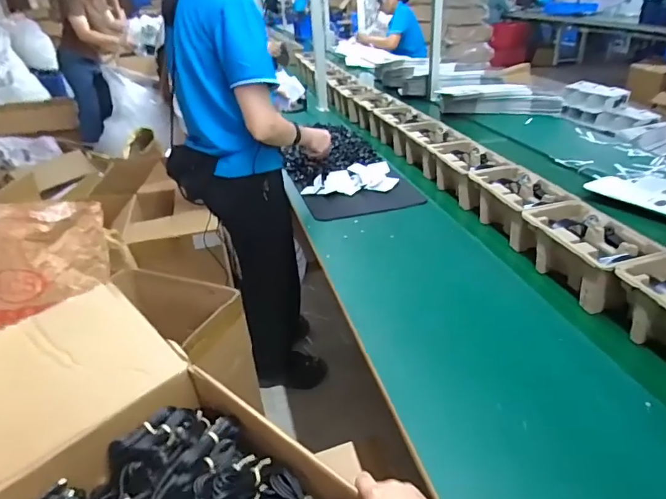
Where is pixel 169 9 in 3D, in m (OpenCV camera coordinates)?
(-0.358, -0.530, 1.065)

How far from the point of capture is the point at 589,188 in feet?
4.227

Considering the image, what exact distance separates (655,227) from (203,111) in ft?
3.780

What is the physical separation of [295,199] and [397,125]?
473 mm

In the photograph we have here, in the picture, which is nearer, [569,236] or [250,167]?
[569,236]

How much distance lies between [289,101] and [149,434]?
3.259 feet

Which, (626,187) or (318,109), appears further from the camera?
(318,109)

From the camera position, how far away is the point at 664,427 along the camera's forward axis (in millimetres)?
589

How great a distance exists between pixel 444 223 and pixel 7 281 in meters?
1.180

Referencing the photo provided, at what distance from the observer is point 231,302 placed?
113.6 cm

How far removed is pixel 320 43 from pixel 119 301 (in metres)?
1.619

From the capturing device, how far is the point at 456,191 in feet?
3.978

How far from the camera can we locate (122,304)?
2.403 feet

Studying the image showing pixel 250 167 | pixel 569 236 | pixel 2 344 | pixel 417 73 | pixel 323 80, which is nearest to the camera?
pixel 2 344

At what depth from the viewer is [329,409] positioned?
1377 millimetres

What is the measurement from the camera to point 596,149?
1528 millimetres

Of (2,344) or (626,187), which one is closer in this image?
(2,344)

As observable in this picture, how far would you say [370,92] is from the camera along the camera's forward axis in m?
1.901

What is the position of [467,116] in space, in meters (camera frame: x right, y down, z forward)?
(0.594, -0.586, 2.005)

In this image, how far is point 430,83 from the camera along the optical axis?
2.234 meters

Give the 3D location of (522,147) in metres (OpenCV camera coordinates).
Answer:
(0.709, -0.382, 1.686)

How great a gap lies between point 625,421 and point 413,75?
211.3 centimetres

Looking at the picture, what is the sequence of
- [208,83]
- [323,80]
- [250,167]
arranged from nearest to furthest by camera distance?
[208,83] → [250,167] → [323,80]
